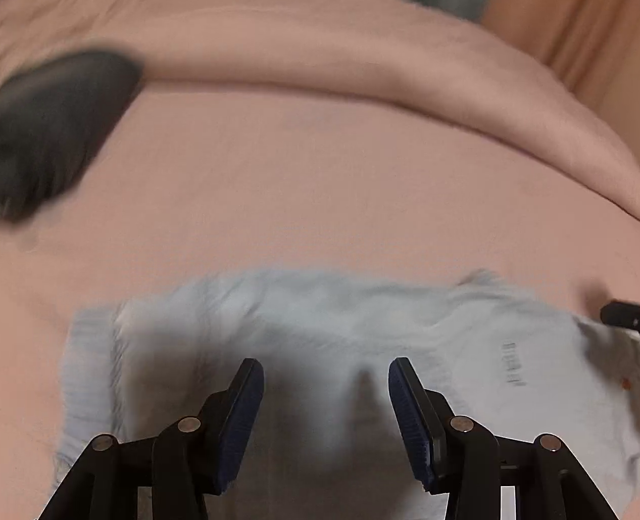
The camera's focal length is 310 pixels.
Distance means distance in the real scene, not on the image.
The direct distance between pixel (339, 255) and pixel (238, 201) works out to 8.3cm.
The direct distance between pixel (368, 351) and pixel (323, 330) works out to 2.6cm.
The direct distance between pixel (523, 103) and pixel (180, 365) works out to 48.3cm.
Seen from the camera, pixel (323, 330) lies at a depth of 15.8cm.
